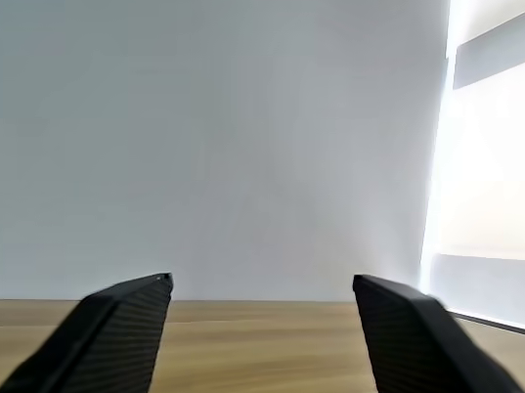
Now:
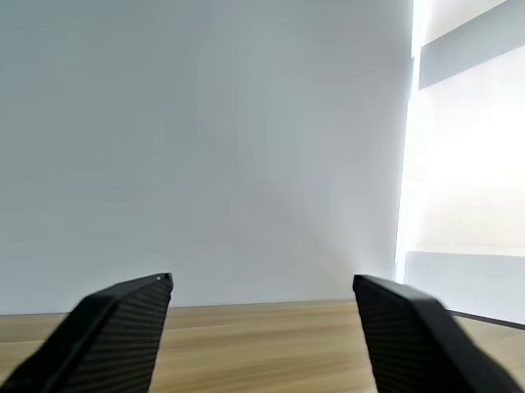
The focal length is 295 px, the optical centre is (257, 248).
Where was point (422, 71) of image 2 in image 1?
[457, 71]
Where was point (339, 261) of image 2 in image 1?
[362, 262]
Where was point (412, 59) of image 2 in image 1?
[446, 58]
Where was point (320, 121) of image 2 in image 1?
[349, 121]
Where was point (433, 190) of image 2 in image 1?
[464, 193]
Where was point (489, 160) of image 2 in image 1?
[524, 165]
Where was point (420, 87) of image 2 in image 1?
[455, 87]
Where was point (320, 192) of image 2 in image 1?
[346, 192]
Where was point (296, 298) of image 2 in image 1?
[317, 298]
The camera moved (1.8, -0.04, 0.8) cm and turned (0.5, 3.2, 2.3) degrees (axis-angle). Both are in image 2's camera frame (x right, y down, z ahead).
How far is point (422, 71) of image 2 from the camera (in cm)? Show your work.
In image 1: (457, 71)
Lens distortion: small
Corrected for the turn = (457, 71) rotated by (-0.5, -3.2, -2.3) degrees = (426, 73)
Parallax in x = 426 - 422 = 4 px, too small to triangulate
Depth by eye ~ 87.2 cm
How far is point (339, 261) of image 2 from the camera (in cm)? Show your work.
In image 1: (362, 262)
Lens distortion: small
Corrected for the turn = (362, 262) rotated by (-0.5, -3.2, -2.3) degrees = (344, 260)
Parallax in x = 344 - 339 = 5 px, too small to triangulate
Depth by eye ~ 82.3 cm
